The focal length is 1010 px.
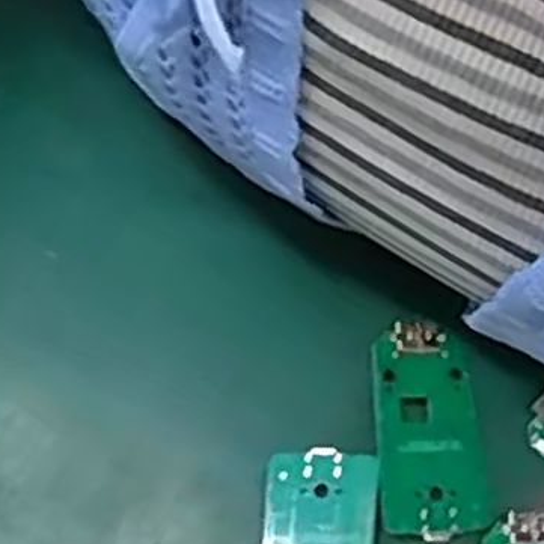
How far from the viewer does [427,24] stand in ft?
0.721

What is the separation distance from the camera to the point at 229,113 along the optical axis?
10.57 inches

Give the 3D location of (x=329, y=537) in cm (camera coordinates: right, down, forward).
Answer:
(1.6, 7.4, 27.9)

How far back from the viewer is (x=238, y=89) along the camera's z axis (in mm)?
260

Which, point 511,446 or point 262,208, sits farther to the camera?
point 262,208

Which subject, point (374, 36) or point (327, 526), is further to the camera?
point (327, 526)

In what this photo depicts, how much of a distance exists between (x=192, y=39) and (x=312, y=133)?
3.9 cm

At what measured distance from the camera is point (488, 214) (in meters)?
0.240

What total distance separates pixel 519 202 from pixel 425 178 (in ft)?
0.079

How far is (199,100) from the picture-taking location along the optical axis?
0.904ft

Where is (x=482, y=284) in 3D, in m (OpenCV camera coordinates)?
(0.054, 0.003, 0.254)

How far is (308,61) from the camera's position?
0.238 metres

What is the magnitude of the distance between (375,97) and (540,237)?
5.0 cm

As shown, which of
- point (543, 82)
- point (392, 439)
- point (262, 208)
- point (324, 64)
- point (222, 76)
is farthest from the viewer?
point (262, 208)

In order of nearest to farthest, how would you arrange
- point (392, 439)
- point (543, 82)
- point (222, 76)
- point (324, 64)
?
point (543, 82), point (324, 64), point (222, 76), point (392, 439)

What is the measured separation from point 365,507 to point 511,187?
10.2 centimetres

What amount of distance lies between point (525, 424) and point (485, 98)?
113 millimetres

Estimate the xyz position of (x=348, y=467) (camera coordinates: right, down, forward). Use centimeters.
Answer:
(2.2, 5.6, 28.7)

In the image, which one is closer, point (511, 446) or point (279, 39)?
point (279, 39)

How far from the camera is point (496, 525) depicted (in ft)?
0.916

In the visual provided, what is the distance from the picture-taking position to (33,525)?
0.289 meters

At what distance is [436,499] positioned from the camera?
0.283 meters

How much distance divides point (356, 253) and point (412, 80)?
0.122 metres
